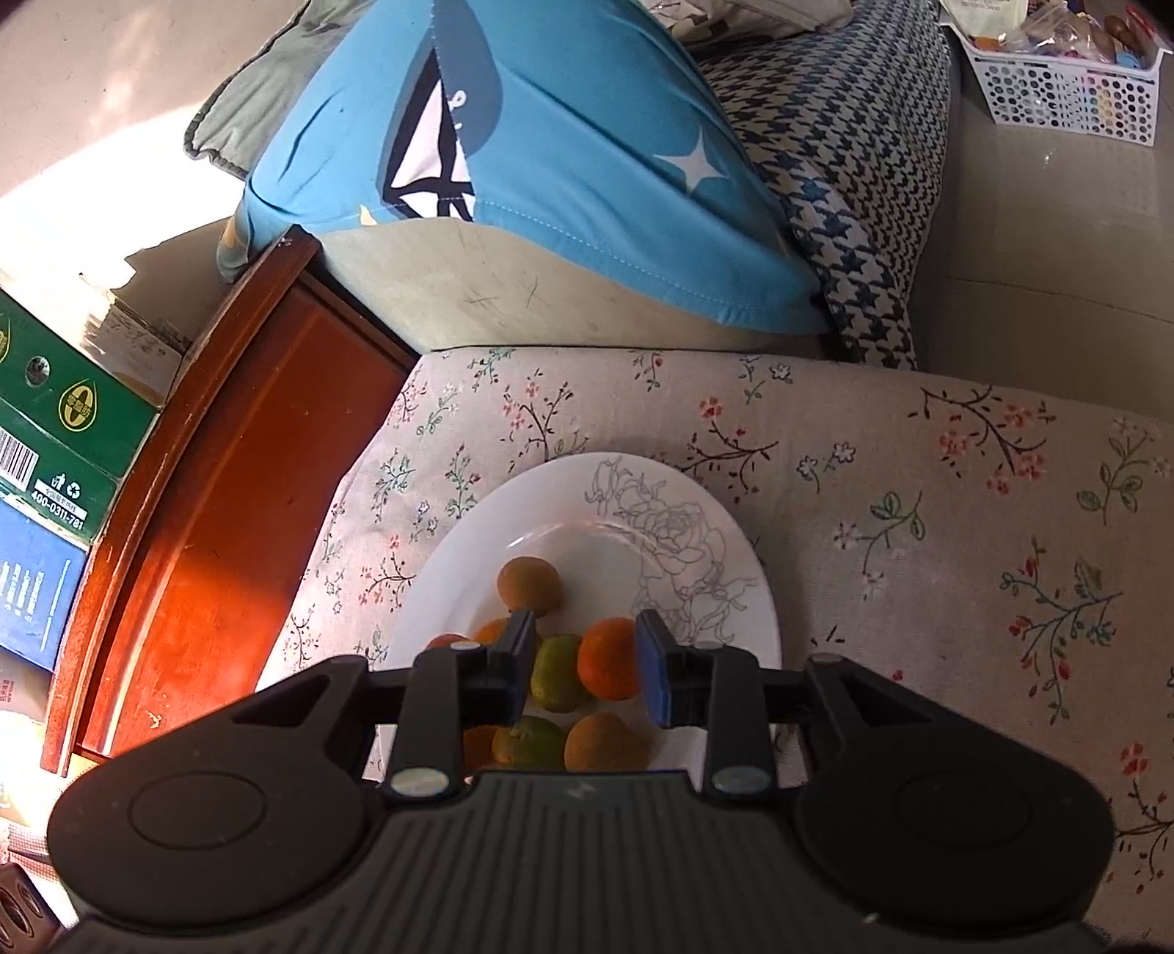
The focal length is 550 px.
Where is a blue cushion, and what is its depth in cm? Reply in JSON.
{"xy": [564, 124], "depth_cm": 15.9}
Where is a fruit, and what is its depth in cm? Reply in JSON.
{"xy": [605, 667], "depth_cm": 18.0}
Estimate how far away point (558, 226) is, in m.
0.206
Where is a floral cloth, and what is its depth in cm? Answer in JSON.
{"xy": [976, 541], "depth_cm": 14.5}
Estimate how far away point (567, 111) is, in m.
0.153
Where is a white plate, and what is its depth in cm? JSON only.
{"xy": [633, 538], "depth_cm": 22.3}
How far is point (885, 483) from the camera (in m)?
0.173
